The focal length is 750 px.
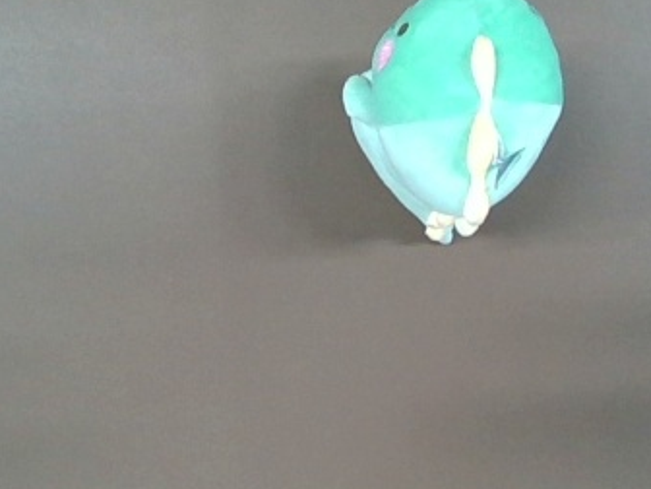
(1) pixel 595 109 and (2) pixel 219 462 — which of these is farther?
(2) pixel 219 462

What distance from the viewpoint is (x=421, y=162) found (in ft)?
1.36

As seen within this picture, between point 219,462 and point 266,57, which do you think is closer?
point 266,57

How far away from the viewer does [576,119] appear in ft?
1.83

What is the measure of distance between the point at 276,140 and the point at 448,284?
170mm

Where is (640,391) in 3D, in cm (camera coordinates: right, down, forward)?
(24.7, 11.5, 58.1)

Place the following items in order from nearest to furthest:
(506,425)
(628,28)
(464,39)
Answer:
(464,39), (628,28), (506,425)

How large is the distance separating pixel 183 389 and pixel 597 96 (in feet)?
1.26

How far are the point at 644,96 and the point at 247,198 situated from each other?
0.30 m

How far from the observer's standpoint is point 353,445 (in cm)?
59.2

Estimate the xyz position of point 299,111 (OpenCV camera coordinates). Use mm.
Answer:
(-19, -97, 562)

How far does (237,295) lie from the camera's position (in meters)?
0.58

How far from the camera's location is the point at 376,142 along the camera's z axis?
48.4 cm

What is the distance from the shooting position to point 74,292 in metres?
0.58

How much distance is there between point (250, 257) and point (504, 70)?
261 millimetres

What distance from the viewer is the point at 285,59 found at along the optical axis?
0.56 meters

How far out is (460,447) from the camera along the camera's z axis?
59.0 centimetres

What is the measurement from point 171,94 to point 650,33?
0.35m

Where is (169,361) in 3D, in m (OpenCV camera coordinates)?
(-0.123, 0.093, 0.587)

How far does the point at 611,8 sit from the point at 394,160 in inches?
9.18

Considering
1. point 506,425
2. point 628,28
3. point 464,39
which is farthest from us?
point 506,425

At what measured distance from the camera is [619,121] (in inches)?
21.94

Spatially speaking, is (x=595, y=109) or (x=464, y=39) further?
(x=595, y=109)
